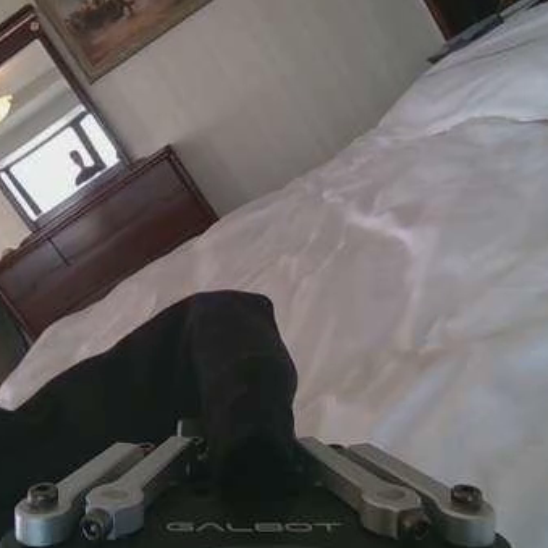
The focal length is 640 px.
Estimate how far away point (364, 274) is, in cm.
70.0
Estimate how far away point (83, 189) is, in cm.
356.1
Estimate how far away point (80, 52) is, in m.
3.42
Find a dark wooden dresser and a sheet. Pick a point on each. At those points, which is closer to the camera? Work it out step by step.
Dark wooden dresser: at (141, 212), depth ≈ 313.2 cm
Sheet: at (493, 285), depth ≈ 51.1 cm
Comparison: 51.1 < 313.2
Closer to the camera: sheet
